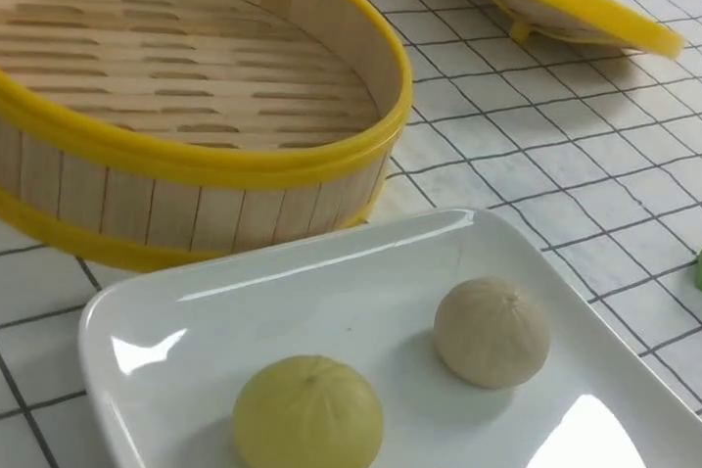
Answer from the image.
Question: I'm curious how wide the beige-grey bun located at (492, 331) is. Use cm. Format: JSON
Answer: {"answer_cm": 5.1}

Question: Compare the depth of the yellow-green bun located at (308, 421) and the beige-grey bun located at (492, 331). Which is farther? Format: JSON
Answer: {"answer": "beige-grey bun"}

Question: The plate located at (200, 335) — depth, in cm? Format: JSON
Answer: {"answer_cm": 36.2}

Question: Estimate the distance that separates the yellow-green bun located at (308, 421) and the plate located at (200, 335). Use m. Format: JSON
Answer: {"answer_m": 0.082}

